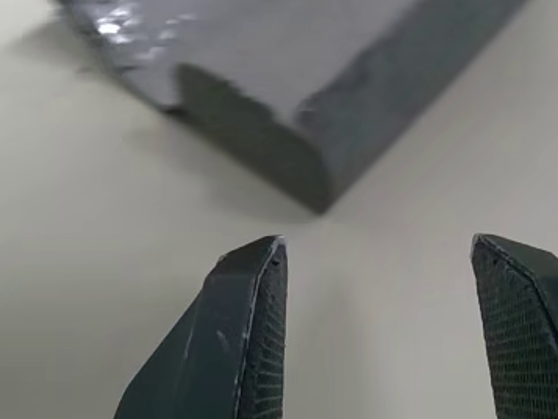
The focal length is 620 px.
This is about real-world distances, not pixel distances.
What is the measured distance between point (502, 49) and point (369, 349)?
0.382ft

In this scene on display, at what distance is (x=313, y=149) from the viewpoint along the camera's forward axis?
14.9cm

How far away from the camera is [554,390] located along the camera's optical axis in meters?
0.07

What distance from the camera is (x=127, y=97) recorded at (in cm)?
19.5

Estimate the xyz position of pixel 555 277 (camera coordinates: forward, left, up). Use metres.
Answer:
(0.076, -0.035, -0.009)

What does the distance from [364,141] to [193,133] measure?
5.4 centimetres

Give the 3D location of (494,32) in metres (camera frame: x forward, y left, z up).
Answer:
(0.185, -0.066, 0.055)

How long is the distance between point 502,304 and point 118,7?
167mm

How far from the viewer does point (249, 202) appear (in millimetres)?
167

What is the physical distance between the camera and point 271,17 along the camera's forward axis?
0.21 metres

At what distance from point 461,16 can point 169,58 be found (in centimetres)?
9.1

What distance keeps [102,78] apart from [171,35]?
2.6 centimetres

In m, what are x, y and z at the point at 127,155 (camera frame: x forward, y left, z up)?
(0.182, 0.043, 0.016)

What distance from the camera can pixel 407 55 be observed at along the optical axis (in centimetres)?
16.2

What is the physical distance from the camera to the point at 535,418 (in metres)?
0.07

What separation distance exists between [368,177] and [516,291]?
3.54 inches

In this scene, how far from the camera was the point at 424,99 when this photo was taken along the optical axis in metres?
0.17

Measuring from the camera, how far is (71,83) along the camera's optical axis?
202 mm
